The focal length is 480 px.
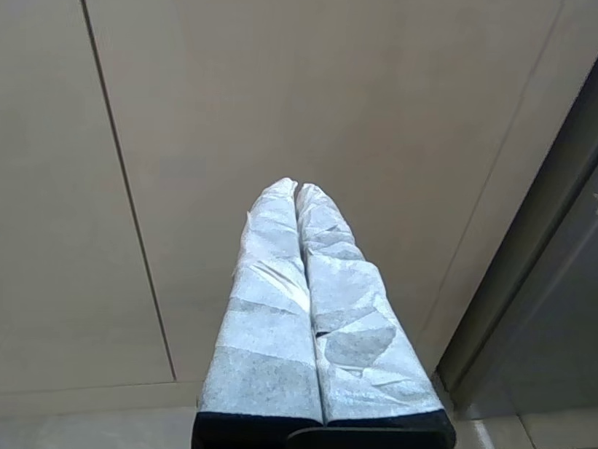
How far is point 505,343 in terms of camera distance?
2.293ft

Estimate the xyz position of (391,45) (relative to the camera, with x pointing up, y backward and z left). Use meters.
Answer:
(0.154, -0.415, -0.078)

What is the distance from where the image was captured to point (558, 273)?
1.895 feet

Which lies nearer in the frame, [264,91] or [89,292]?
[264,91]

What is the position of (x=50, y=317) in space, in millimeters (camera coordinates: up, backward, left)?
(-128, -618, 342)

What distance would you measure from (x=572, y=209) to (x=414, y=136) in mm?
211

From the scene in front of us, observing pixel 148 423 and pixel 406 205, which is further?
pixel 148 423

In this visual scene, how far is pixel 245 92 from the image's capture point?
424mm

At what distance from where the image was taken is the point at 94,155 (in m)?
0.445

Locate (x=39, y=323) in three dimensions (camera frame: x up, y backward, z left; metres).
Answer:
(-0.138, -0.626, 0.363)

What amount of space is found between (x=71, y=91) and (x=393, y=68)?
11.22 inches

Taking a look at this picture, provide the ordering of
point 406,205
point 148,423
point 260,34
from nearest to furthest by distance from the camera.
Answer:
1. point 260,34
2. point 406,205
3. point 148,423

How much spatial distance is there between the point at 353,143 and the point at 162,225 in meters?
0.228

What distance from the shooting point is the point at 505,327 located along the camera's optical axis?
0.695 metres

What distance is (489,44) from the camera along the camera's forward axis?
430mm

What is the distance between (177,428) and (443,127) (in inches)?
27.43

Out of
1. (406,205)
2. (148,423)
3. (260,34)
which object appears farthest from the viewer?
(148,423)

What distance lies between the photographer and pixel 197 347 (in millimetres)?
724

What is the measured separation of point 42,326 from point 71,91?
1.276ft

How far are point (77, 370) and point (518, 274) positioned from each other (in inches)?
26.26

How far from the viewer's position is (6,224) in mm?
491

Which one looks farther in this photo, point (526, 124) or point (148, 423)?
point (148, 423)

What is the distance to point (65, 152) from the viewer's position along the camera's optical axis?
0.437m
